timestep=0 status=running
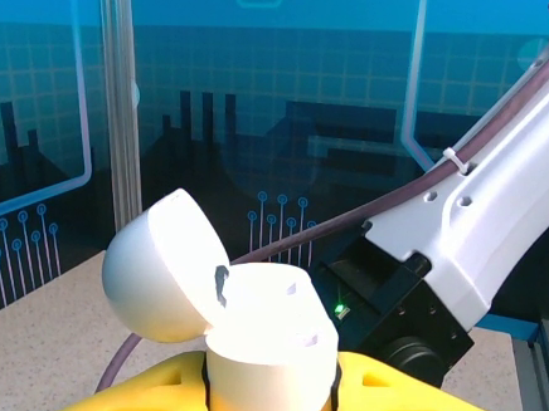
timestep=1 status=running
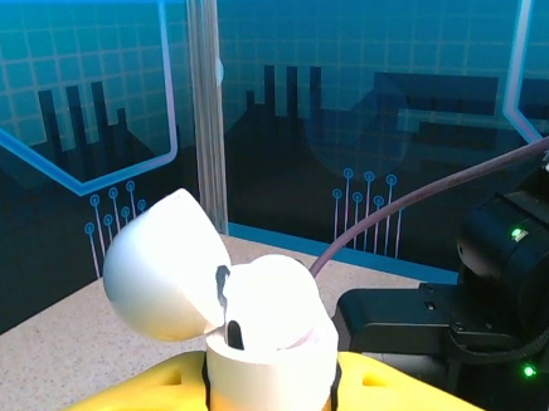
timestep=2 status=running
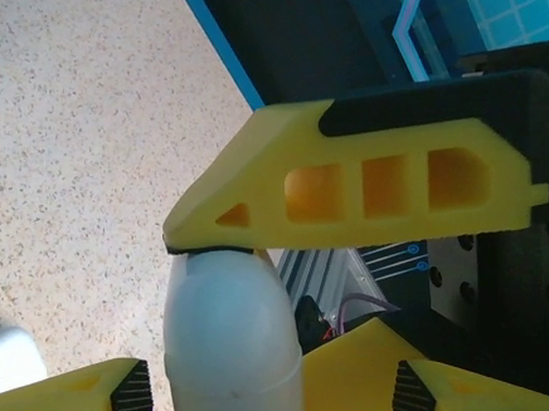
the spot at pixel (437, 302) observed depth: 0.152 m
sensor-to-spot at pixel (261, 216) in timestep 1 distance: 0.940 m
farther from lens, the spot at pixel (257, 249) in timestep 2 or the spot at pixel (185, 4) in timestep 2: The spot at pixel (185, 4) in timestep 2
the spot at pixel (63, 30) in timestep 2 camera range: 0.415 m
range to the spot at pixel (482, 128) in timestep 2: 0.079 m
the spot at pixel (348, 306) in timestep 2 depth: 0.712 m
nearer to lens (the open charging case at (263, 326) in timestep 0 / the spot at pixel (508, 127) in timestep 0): The open charging case at (263, 326) in timestep 0
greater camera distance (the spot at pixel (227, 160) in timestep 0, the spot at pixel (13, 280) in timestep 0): The spot at pixel (227, 160) in timestep 0
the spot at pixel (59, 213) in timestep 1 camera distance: 0.682 m
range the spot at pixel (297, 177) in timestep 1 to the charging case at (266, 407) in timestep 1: 0.803 m
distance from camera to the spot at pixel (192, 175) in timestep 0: 0.887 m
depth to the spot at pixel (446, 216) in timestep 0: 0.232 m
